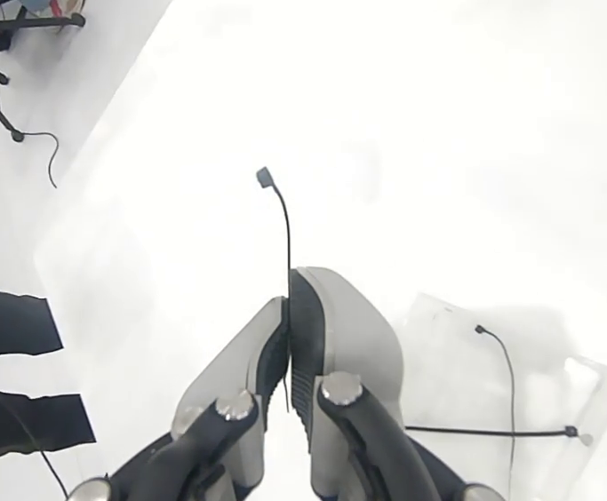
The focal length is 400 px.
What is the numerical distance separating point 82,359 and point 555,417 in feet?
1.389

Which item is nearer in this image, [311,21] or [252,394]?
[252,394]

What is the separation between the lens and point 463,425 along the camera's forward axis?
0.214 m

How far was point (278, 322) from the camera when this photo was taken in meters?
0.112

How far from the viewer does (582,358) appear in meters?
0.196

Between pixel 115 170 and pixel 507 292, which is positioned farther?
pixel 115 170

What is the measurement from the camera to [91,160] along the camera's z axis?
47.1 cm

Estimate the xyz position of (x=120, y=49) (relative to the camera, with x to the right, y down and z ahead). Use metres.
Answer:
(-0.779, -0.834, 1.744)

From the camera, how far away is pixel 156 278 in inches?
14.47

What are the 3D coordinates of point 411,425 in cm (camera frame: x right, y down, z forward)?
(6.4, 10.6, 22.8)

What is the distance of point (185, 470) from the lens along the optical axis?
0.220 feet

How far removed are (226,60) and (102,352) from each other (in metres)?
0.308

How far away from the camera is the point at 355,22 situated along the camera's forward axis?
30.8cm

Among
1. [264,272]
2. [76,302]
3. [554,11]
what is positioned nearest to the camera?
[554,11]

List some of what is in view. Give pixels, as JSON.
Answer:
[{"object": "clear plate", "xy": [601, 398]}]

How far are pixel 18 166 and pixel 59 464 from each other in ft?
5.022

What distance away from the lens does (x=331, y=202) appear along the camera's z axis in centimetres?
28.8

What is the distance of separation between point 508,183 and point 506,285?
57 mm
